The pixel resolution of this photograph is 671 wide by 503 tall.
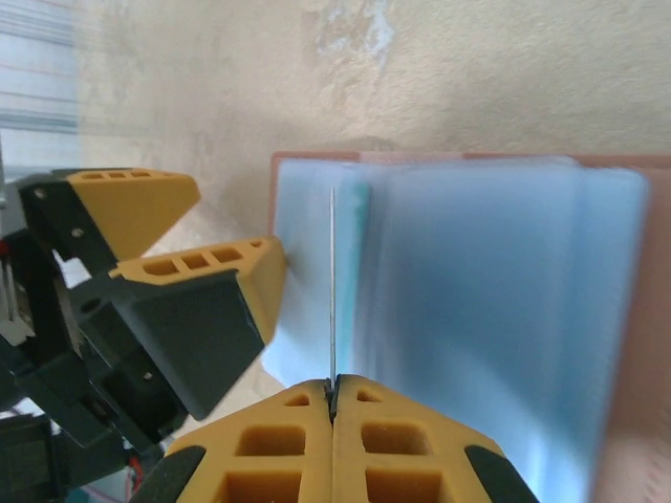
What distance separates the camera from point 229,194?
0.764 ft

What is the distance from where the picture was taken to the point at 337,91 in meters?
0.16

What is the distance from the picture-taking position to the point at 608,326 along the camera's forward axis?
0.280ft

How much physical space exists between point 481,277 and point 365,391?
4.5 centimetres

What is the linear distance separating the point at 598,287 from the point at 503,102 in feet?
0.18

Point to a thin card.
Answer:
[332,283]

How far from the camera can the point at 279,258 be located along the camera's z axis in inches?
6.57

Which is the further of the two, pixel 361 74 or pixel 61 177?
pixel 61 177

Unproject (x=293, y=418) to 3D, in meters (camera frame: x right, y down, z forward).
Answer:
(-0.007, 0.030, 0.072)

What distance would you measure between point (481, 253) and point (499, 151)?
29 millimetres

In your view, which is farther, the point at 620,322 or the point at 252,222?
the point at 252,222

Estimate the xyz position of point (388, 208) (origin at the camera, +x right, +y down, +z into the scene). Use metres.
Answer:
(0.018, -0.013, 0.134)

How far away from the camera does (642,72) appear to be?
8.6 centimetres

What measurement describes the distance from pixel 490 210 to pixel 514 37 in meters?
0.04

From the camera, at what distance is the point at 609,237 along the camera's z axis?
8.4cm

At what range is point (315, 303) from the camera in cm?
16.2

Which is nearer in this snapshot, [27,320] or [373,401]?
[373,401]

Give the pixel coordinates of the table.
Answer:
(473, 73)

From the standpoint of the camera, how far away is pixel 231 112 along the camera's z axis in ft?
0.73
